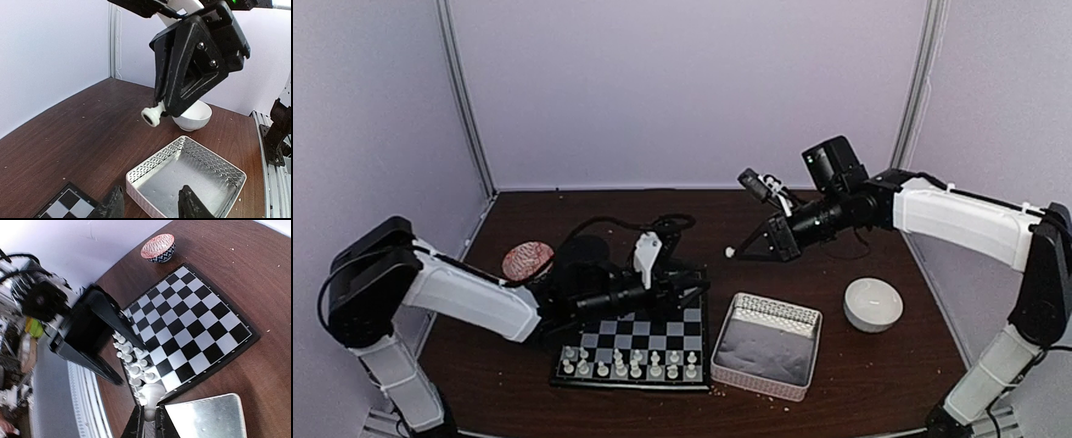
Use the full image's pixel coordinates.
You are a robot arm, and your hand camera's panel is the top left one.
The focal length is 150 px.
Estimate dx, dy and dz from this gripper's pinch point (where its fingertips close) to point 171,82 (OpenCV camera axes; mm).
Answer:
(15, -76, 19)

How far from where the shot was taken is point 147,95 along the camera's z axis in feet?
1.998

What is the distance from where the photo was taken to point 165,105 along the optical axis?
0.369ft

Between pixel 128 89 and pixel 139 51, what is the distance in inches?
8.21

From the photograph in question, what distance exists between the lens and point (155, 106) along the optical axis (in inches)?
4.77

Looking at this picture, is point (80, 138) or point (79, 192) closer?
point (79, 192)

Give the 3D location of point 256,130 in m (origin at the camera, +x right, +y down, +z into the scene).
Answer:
(0.379, 0.059, 0.452)

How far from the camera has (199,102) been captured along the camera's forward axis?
0.450 metres

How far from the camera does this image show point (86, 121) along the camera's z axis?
17.21 inches

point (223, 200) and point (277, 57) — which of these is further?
point (277, 57)

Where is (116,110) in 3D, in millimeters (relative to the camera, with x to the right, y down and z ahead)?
(-111, -12, 501)

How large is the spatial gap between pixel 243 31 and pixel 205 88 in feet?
1.745

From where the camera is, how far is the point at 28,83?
399mm

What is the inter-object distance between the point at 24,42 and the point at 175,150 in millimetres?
555

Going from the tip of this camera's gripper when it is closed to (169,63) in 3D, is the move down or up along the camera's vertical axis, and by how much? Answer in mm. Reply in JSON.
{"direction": "up", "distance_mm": 97}

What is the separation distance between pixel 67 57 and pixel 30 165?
1.403 feet

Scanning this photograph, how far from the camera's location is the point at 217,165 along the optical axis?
0.294 metres

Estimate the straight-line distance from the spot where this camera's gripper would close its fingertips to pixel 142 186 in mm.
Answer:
199

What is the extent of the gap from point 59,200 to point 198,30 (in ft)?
1.030

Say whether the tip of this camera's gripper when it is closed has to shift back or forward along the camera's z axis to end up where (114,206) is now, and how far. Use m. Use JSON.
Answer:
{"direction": "back", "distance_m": 0.022}

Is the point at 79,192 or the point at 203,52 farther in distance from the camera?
the point at 79,192

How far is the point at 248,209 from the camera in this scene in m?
0.221

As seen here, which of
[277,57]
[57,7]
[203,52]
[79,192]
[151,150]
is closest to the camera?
[203,52]

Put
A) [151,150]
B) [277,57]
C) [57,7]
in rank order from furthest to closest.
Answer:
[277,57] → [57,7] → [151,150]

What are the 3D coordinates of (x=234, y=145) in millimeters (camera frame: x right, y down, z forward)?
(244, 91, 385)

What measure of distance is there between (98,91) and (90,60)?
0.170 meters

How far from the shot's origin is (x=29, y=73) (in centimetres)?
39.3
